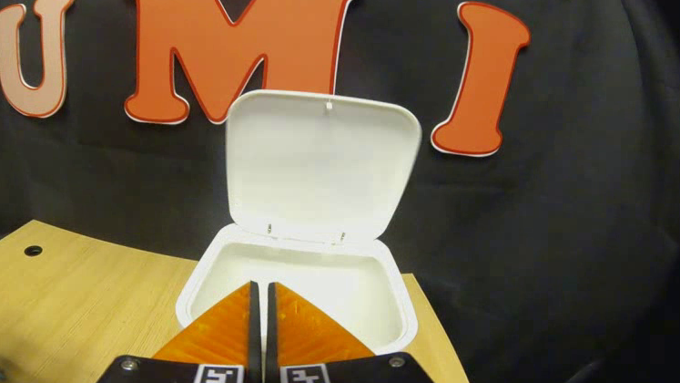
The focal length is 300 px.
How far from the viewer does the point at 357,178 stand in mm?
312

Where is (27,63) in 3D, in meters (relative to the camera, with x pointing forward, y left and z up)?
(0.255, 0.582, 0.273)

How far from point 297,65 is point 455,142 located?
320 mm

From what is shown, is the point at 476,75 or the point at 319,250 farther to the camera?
the point at 476,75

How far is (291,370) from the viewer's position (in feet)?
0.240

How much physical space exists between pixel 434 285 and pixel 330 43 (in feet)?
2.206

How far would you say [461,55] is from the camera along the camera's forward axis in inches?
16.65

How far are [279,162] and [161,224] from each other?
0.396m

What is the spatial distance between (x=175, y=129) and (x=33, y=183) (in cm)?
47.9

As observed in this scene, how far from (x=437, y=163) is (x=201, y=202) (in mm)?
452

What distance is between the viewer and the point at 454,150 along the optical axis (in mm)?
514

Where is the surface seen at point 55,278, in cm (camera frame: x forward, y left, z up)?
(35.4, 54.8, -23.6)

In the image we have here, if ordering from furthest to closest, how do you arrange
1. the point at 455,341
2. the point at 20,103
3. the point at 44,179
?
1. the point at 455,341
2. the point at 44,179
3. the point at 20,103

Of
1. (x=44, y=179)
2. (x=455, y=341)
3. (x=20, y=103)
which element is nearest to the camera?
(x=20, y=103)

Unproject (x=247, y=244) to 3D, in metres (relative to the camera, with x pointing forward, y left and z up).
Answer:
(0.320, 0.104, -0.072)

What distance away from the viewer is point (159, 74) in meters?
0.349

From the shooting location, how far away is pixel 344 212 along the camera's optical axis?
335 millimetres

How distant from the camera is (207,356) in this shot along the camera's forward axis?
0.078 m

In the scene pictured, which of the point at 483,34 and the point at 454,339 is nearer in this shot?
the point at 483,34

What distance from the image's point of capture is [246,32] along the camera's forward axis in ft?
1.120

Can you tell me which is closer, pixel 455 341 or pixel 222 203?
pixel 222 203

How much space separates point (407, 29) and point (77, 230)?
87.3 centimetres

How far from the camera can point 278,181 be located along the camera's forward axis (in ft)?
1.001
